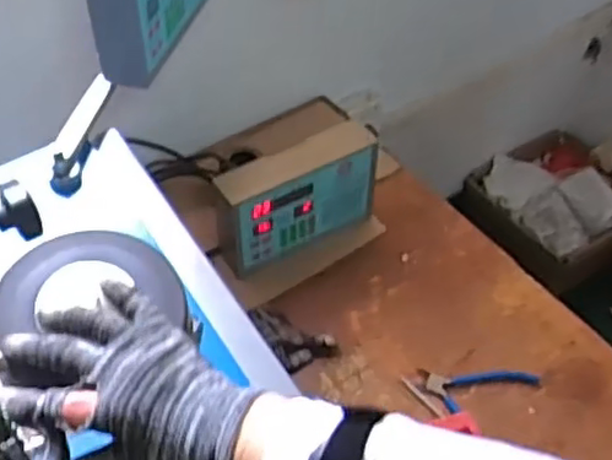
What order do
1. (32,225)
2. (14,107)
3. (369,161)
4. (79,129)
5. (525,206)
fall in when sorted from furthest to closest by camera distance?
(525,206) > (369,161) > (14,107) > (79,129) > (32,225)

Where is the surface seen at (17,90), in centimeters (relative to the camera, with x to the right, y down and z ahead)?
(-35.1, -17.0, 90.9)

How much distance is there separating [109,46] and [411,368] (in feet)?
1.762

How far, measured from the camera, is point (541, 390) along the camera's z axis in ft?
3.165

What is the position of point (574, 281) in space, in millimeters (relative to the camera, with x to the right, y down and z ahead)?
(562, 110, 1684)

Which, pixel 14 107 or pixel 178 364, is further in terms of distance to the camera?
pixel 14 107

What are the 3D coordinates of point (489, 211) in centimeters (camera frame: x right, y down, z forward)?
(41.0, -4.0, 178.3)

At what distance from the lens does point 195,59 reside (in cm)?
109.3

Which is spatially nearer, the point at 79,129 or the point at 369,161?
the point at 79,129

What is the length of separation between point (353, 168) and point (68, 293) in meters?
0.594

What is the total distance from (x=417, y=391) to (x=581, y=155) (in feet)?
3.335

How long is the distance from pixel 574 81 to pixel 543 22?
9.94 inches

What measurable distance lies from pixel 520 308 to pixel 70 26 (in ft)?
2.184

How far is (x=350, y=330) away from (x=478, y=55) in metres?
0.733

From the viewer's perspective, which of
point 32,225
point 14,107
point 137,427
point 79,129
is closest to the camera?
point 137,427

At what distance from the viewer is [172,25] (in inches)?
35.21

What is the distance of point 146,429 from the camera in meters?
0.432

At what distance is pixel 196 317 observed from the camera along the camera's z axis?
0.759 metres

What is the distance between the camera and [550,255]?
5.416 ft

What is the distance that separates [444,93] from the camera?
1.511 meters

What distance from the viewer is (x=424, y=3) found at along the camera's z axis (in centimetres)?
132.1

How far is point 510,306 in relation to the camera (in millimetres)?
1030

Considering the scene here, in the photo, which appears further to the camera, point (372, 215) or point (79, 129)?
point (372, 215)
